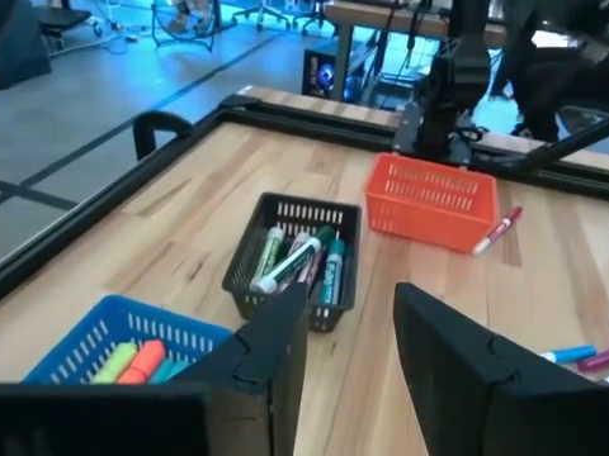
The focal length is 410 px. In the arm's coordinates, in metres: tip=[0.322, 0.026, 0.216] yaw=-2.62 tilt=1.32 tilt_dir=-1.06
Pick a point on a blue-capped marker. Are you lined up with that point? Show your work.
Blue-capped marker: at (576, 355)
Spot straight below the gripper: below the image
Offset right in the image ≈ 0.236 m
Offset up in the image ≈ 0.163 m
Image right, in the arm's axes = (cos(yaw), sin(yaw)) = (cos(-2.62), sin(-2.62)) = (-0.867, -0.498)
Image up, in the arm's axes = (-sin(yaw), cos(yaw)) = (0.498, -0.867)
Move = offset right × image right + offset up × image up = 0.236 × (-0.867, -0.498) + 0.163 × (0.498, -0.867) = (-0.123, -0.259) m
New position = tip + move = (0.322, 0.026) + (-0.123, -0.259) = (0.199, -0.233) m
Distance to move = √((-0.123)² + (-0.259)²) = 0.287 m
Lined up (within 0.02 m)? 0.287 ≥ 0.02, so no
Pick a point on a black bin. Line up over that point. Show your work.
Black bin: at (297, 214)
Spot straight below the gripper: below the image
Offset right in the image ≈ -0.025 m
Offset up in the image ≈ 0.318 m
Image right, in the arm's axes = (cos(yaw), sin(yaw)) = (cos(-2.62), sin(-2.62)) = (-0.867, -0.498)
Image up, in the arm's axes = (-sin(yaw), cos(yaw)) = (0.498, -0.867)
Move = offset right × image right + offset up × image up = -0.025 × (-0.867, -0.498) + 0.318 × (0.498, -0.867) = (0.180, -0.263) m
New position = tip + move = (0.322, 0.026) + (0.180, -0.263) = (0.502, -0.237) m
Distance to move = √(0.180² + (-0.263)²) = 0.319 m
Lined up before the move (within 0.02 m)? 0.319 ≥ 0.02, so no
